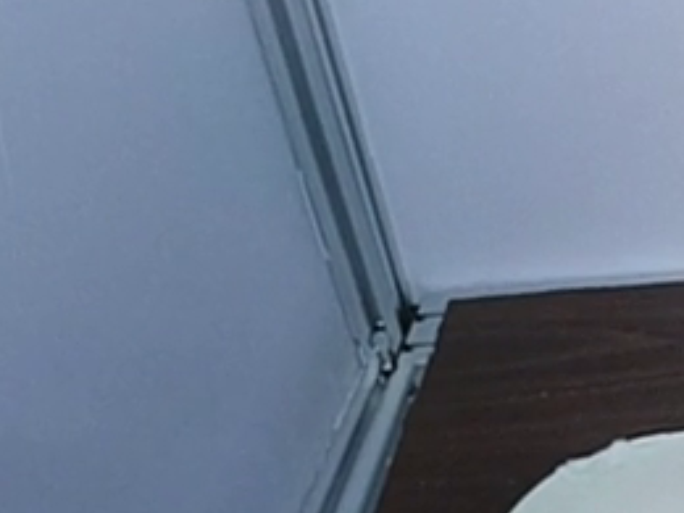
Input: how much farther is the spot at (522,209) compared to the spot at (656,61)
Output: In this image, the spot at (522,209) is behind the spot at (656,61) by roughly 6.4 cm.
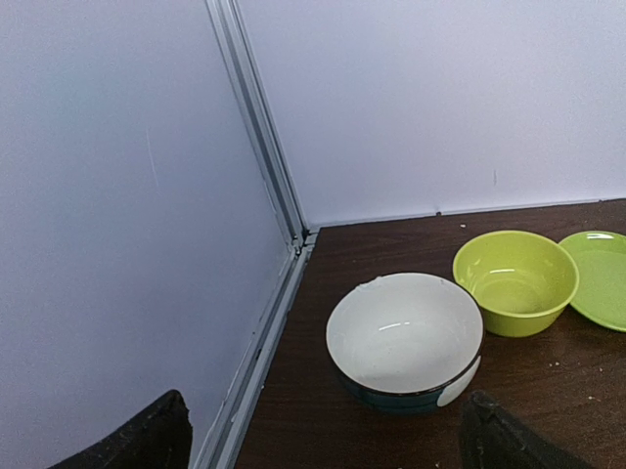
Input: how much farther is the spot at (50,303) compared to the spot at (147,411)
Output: In this image, the spot at (50,303) is behind the spot at (147,411) by roughly 8.1 cm.
